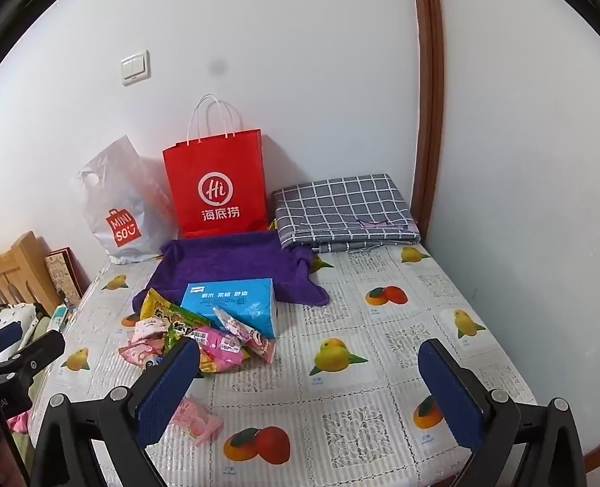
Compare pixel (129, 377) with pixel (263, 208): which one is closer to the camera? pixel (129, 377)
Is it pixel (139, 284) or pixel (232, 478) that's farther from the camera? pixel (139, 284)
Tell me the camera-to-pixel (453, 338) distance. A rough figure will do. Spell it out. thirty-five centimetres
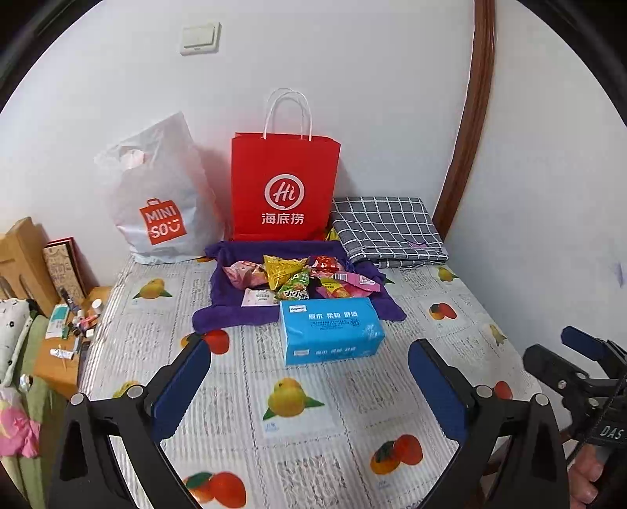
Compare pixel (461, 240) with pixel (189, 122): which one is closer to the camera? pixel (189, 122)
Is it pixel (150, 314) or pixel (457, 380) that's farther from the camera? pixel (150, 314)
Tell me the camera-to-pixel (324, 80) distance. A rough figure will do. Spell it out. forty-four centimetres
